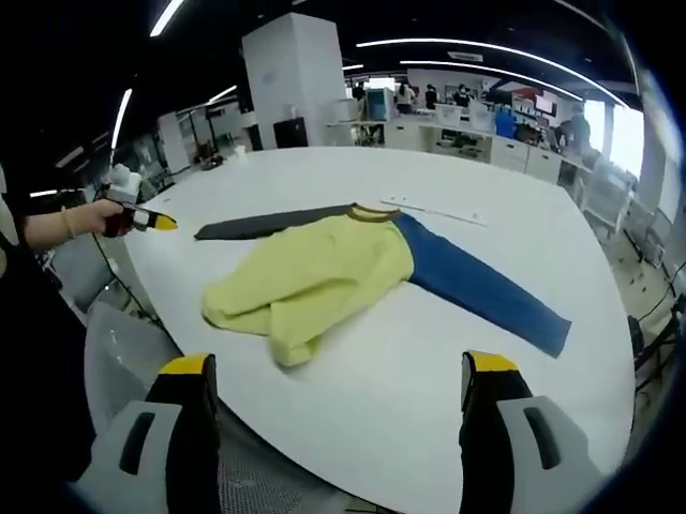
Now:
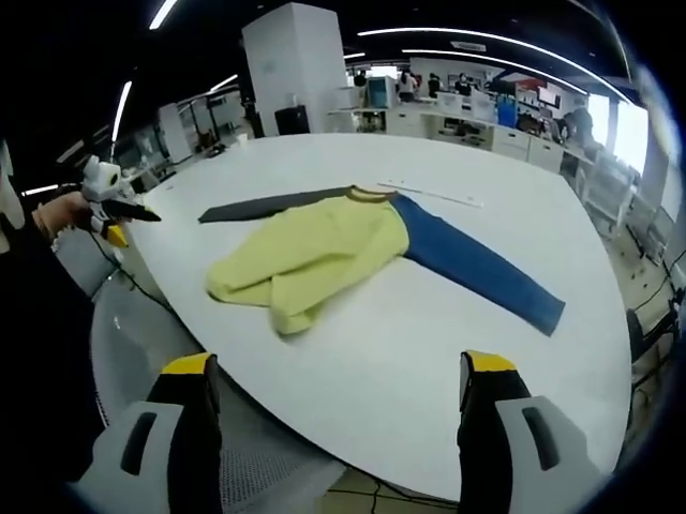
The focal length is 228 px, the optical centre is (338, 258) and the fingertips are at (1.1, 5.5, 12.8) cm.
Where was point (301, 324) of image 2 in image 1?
[302, 357]
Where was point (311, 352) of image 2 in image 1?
[312, 385]
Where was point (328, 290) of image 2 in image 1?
[330, 320]
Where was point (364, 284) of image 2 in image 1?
[368, 312]
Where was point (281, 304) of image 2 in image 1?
[280, 334]
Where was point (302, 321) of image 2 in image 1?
[303, 353]
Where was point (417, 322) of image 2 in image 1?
[423, 351]
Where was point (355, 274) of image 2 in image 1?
[358, 302]
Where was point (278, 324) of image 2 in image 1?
[277, 356]
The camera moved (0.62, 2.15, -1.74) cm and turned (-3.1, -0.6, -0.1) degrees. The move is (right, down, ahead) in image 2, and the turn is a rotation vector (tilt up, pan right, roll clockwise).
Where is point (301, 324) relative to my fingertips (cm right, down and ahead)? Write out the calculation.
In image 1: (302, 357)
Lens distortion: too large to triangulate
Estimated depth ≈ 29.0 cm
Right of the camera ≈ -4.8 cm
Down from the camera ≈ 8.9 cm
Offset = (right, down, depth) - fingertips = (-4.8, 8.9, 29.0) - (1.1, 5.5, 12.8) = (-5.9, 3.4, 16.2) cm
If I closed now, would that point be between the fingertips? no
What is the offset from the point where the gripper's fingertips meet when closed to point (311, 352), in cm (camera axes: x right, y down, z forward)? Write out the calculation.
In image 1: (312, 385)
Lens distortion: too large to triangulate
Estimated depth ≈ 27.6 cm
Right of the camera ≈ -3.5 cm
Down from the camera ≈ 12.3 cm
Offset = (right, down, depth) - fingertips = (-3.5, 12.3, 27.6) - (1.1, 5.5, 12.8) = (-4.6, 6.8, 14.8) cm
If I closed now, would that point be between the fingertips? no
